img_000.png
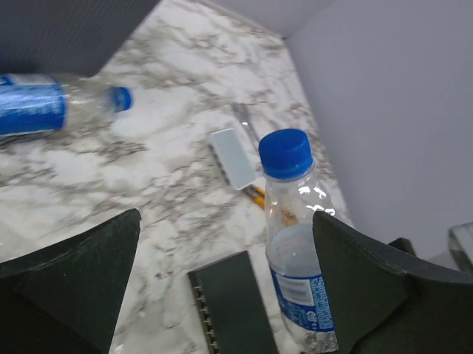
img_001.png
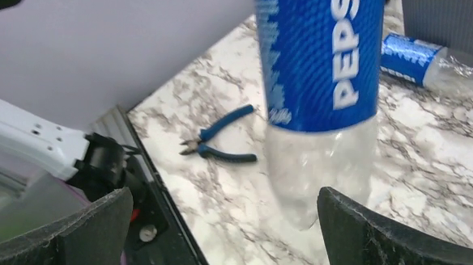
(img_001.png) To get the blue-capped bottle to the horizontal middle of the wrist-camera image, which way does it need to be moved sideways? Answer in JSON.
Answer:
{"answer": "left"}
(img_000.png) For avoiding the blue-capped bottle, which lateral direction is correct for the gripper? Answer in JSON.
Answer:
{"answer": "right"}
